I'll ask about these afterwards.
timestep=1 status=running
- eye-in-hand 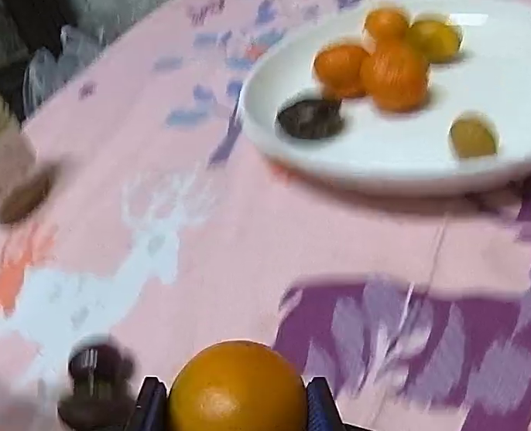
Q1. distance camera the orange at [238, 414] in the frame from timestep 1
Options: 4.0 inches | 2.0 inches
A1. 4.0 inches

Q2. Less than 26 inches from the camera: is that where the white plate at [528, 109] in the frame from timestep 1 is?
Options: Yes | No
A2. Yes

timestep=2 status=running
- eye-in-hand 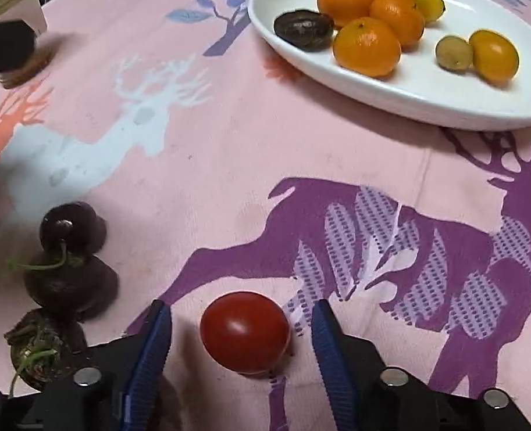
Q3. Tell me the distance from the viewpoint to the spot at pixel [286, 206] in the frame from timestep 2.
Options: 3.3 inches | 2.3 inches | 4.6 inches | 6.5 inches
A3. 6.5 inches

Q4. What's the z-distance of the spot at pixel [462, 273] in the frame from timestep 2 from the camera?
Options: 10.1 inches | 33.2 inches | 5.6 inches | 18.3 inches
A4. 5.6 inches

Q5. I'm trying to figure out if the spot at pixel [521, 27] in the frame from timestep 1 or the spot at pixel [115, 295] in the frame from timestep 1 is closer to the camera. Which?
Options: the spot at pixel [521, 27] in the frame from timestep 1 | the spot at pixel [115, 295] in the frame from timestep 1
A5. the spot at pixel [115, 295] in the frame from timestep 1

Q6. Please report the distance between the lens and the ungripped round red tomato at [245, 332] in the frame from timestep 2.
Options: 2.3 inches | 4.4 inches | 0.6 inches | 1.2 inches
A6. 4.4 inches

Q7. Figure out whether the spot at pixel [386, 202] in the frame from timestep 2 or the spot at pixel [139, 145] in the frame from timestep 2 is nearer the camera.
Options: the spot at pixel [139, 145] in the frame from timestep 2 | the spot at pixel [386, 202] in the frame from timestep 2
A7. the spot at pixel [386, 202] in the frame from timestep 2

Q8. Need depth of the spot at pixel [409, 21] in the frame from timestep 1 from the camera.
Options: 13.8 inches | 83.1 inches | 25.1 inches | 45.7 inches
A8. 13.8 inches

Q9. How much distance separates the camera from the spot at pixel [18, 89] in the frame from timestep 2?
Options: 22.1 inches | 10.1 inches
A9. 10.1 inches

